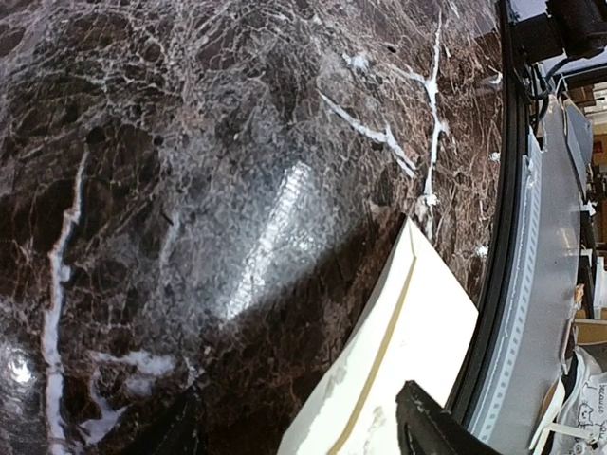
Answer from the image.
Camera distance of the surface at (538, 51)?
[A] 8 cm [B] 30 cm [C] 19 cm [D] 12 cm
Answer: [B] 30 cm
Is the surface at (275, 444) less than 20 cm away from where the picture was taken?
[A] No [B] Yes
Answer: [B] Yes
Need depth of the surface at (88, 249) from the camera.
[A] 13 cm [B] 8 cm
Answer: [B] 8 cm
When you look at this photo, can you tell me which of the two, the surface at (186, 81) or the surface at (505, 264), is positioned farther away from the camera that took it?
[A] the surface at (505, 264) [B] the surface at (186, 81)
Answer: [A] the surface at (505, 264)
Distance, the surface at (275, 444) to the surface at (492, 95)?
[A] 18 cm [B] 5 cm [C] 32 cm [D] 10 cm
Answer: [C] 32 cm
